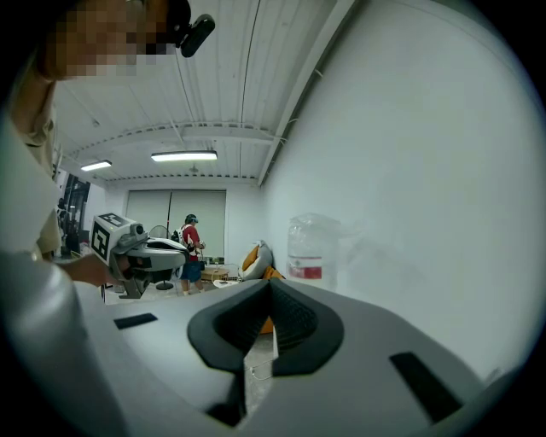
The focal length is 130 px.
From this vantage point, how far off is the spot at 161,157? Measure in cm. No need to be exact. roughly 167 cm
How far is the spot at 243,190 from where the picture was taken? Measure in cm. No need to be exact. roughly 379 cm
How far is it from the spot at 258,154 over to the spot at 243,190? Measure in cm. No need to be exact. roughly 141 cm
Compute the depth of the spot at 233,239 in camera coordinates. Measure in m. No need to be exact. roughly 3.48 m
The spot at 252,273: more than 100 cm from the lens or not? yes
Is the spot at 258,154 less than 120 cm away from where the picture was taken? no
